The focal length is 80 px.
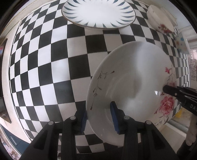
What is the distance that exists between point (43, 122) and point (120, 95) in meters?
0.221

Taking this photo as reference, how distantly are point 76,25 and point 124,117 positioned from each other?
0.212m

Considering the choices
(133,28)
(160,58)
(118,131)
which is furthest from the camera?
(133,28)

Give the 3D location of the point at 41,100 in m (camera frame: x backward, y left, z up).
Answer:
(-0.148, 0.143, -0.045)

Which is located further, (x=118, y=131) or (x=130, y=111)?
(x=130, y=111)

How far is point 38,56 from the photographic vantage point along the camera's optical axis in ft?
0.452

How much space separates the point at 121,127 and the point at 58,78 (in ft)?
0.493

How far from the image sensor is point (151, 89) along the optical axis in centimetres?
15.8

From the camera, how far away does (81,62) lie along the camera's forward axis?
0.153m

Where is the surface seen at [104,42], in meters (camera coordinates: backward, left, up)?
(-0.155, -0.013, 0.093)

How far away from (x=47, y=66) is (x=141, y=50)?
204mm

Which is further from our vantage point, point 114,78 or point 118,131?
point 114,78

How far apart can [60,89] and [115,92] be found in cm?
12.0

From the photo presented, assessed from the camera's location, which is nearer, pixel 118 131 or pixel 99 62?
pixel 118 131

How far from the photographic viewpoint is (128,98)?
0.514 feet

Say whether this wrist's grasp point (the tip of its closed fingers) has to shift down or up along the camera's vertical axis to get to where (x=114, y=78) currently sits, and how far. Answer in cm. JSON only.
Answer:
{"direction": "up", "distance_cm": 4.3}

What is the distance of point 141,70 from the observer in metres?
0.152

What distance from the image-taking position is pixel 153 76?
15.2cm

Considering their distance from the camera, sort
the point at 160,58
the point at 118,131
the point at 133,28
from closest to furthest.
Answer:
the point at 118,131 → the point at 160,58 → the point at 133,28

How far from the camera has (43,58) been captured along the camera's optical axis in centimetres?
14.1

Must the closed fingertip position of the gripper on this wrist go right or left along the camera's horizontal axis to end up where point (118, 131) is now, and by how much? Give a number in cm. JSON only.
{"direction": "right", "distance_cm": 2.1}

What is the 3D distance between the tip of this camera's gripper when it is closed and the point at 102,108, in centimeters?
1.5

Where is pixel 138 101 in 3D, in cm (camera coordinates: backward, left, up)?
(-16.0, -9.6, -4.4)

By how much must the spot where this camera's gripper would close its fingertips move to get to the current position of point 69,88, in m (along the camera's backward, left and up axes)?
(-0.025, 0.063, 0.024)

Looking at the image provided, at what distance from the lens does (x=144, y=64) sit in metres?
0.145

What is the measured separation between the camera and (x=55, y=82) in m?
0.150

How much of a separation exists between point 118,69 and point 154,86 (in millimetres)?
117
